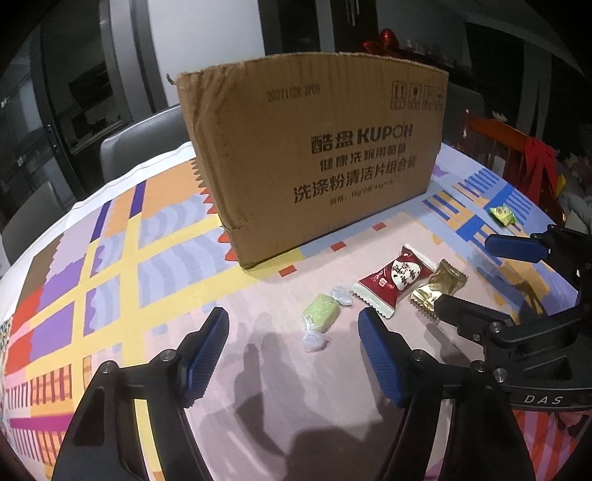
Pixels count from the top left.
1. If this photo were cropped to just its left half, would most of the gold wrapper seen at (x=447, y=279) survive the crop?
no
2. Starting at the gold wrapper seen at (x=447, y=279) and applying the offset to the pale green candy seen at (x=323, y=311) twice, on which side of the pale green candy seen at (x=323, y=311) do you land, right or left?
left
